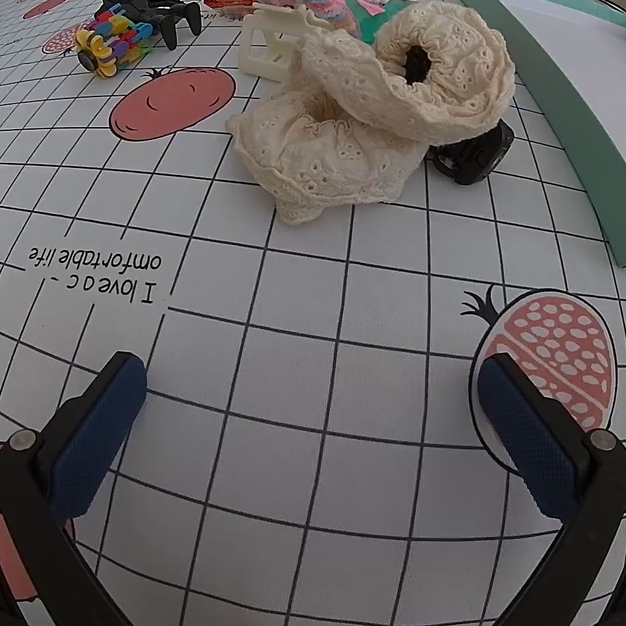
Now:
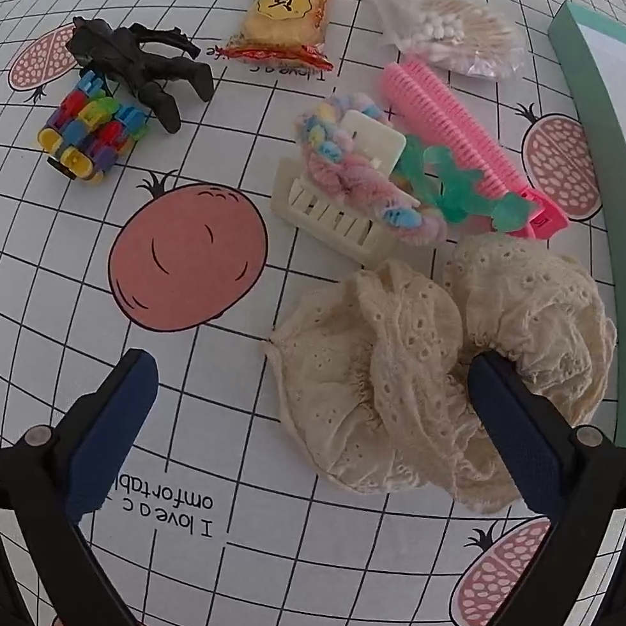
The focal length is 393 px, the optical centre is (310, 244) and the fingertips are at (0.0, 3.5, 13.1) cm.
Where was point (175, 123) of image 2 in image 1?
[173, 42]
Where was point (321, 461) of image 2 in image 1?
[266, 159]
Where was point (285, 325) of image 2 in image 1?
[245, 110]
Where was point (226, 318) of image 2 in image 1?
[199, 125]
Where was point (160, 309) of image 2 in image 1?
[146, 128]
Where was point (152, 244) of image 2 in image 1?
[147, 98]
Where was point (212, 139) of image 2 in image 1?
[198, 50]
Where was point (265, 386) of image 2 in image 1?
[227, 158]
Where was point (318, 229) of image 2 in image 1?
[272, 69]
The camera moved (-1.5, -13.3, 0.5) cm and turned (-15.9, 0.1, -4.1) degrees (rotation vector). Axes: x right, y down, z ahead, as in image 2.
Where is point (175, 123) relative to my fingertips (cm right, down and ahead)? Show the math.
In image 1: (173, 42)
Lens distortion: too large to triangulate
Depth: about 16.4 cm
Right of the camera: about -6.1 cm
Down from the camera: about -5.4 cm
Offset = (right, down, depth) - fingertips = (-6.1, -5.4, 16.4) - (0.0, 3.5, 13.1) = (-6.1, -8.9, 3.3) cm
Is that point where the fingertips would close? no
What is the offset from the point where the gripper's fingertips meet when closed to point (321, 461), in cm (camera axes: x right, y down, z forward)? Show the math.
In image 1: (266, 159)
Lens distortion: significant, but it mostly cancels in the depth
With the camera's turn undone = (266, 159) rotated by (15.9, -0.1, 4.1) degrees = (272, 31)
Parallax in y = 31 - 461 = -430 px
Pixels from centre = 31 - 244 = -213 px
Depth = (focal length * move down - pixels from centre * move ahead) / parallax = (393 * (-13.3) - (-213) * 0.5) / (-430) = (-5226.9 - (-106.5)) / (-430) = -5120.4 / (-430) = 11.9 cm
Right of the camera: about 0.4 cm
Down from the camera: about 7.4 cm
Offset = (right, down, depth) - fingertips = (0.4, 7.4, 11.9) - (0.0, 3.5, 13.1) = (0.4, 3.9, -1.2) cm
Is that point where the fingertips would close? no
